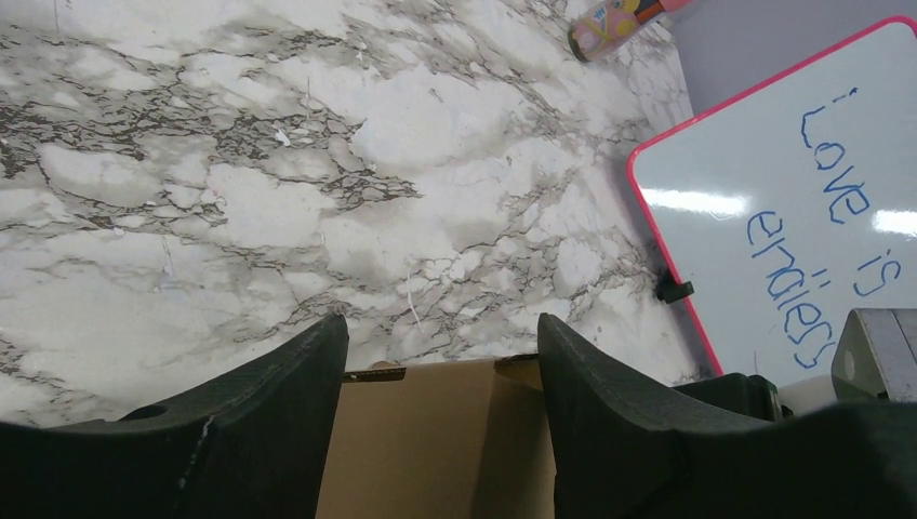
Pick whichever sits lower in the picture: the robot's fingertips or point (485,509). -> point (485,509)
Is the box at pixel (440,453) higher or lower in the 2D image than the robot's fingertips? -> lower
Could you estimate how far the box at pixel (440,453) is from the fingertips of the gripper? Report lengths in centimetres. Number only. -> 4
